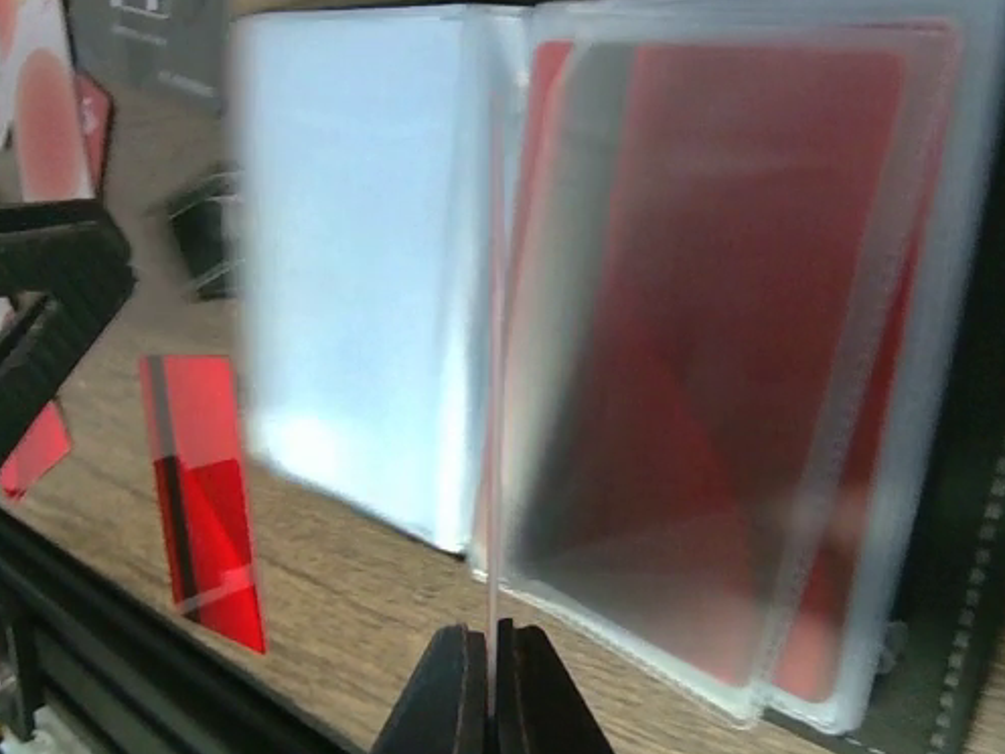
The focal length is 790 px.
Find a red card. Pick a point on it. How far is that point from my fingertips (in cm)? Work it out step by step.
Where the fingertips would meet: pixel (489, 672), depth ≈ 9.5 cm
Red card: pixel (189, 396), depth ≈ 22.8 cm
Ahead = object depth - fingertip depth = 22.8 - 9.5 = 13.3 cm
Right of the fingertips ≈ -8.5 cm
Down from the fingertips ≈ -3.2 cm
Total distance = sqrt(ahead^2 + right^2 + down^2) = sqrt(13.3^2 + (-8.5)^2 + (-3.2)^2) = 16.1 cm
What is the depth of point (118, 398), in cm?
26.0
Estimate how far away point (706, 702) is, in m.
0.124
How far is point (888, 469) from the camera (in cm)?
9.6
